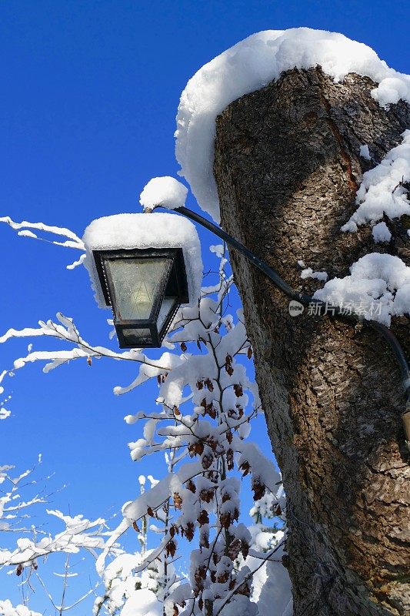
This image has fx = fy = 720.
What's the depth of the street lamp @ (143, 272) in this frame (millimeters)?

about 1875 millimeters

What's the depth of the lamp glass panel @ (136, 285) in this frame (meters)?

about 1.876 meters

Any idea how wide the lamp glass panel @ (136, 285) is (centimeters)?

about 14.4 centimeters

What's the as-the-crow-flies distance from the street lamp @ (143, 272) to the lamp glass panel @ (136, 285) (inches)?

about 1.5 inches

